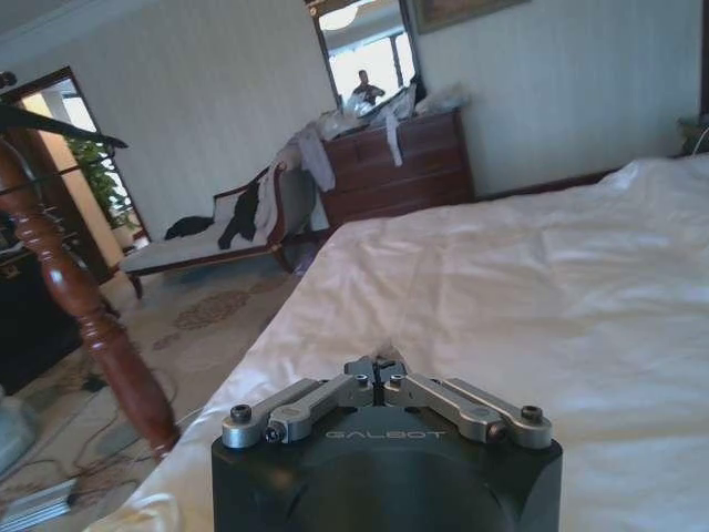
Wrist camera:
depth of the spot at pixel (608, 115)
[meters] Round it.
The camera is 3.15 m from the spot at pixel (608, 115).
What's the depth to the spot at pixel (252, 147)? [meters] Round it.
It's roughly 3.90 m from the lens.
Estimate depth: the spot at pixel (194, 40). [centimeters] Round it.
The spot at pixel (194, 40) sits about 361 cm away.
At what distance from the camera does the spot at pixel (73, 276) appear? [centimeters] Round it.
Roughly 88 cm.
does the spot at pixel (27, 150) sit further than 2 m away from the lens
Yes
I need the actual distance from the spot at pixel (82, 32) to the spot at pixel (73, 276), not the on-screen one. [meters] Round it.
Close to 4.06 m.
